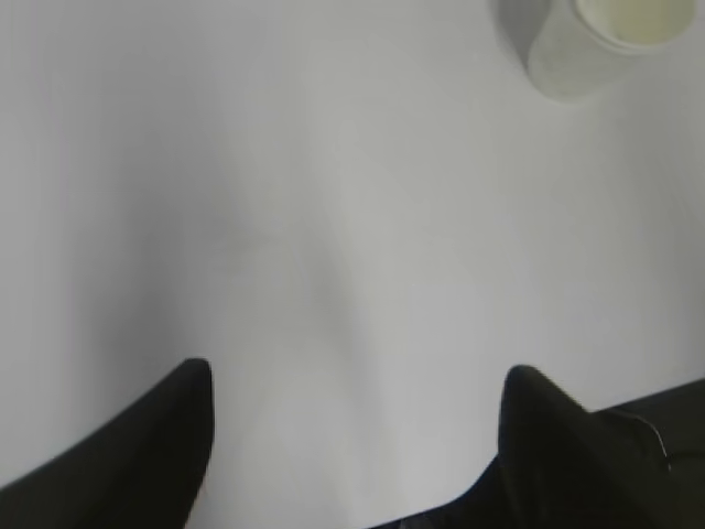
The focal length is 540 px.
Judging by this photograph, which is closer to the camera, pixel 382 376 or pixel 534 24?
pixel 382 376

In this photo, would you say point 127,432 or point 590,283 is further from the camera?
point 590,283

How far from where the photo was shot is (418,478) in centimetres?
30.8

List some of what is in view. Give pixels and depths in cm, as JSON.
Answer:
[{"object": "cup", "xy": [600, 38], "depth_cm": 29.0}]

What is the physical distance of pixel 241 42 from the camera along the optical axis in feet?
1.179

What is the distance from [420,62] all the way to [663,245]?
0.197 metres

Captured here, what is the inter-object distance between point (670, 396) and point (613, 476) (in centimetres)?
30.0

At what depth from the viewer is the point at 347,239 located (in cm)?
33.6

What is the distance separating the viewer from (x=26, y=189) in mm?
329

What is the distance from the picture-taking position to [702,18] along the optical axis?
38.6 cm

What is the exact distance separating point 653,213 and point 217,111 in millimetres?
288

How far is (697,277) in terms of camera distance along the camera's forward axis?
34.5cm

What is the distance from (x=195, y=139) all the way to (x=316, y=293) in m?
0.124

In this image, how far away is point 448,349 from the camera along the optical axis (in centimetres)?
32.6

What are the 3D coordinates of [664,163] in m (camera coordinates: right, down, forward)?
(0.206, -0.055, 0.361)

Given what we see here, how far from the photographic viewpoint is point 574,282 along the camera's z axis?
1.114 ft

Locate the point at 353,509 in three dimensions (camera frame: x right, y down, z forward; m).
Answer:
(0.000, 0.146, 0.302)
